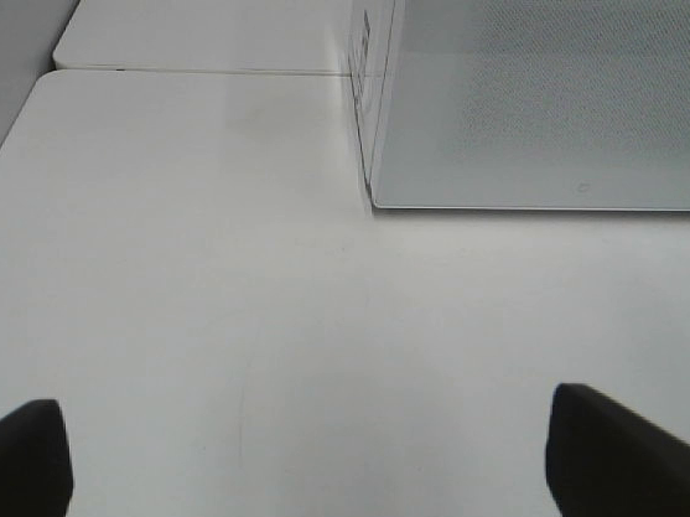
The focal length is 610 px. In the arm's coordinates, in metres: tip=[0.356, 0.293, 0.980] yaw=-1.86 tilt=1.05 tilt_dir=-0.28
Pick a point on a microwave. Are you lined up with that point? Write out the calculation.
Microwave: pixel (528, 99)
Where the gripper would land if lowered vertically: below the picture
Error right in the picture ~ 0.160 m
Error up in the picture ~ 0.312 m
Picture right, in the arm's axes = (cos(yaw), sin(yaw)) = (cos(-1.86), sin(-1.86)) = (-0.285, -0.958)
Picture up, in the arm's axes = (-sin(yaw), cos(yaw)) = (0.958, -0.285)
Move = error right * picture right + error up * picture up = 0.160 * (-0.285, -0.958) + 0.312 * (0.958, -0.285) = (0.253, -0.242) m
Goal = tip + move = (0.356, 0.293) + (0.253, -0.242) = (0.609, 0.051) m
Length of the move = sqrt(0.253**2 + (-0.242)**2) = 0.350 m
Lined up (within 0.02 m)? 0.350 >= 0.02, so no
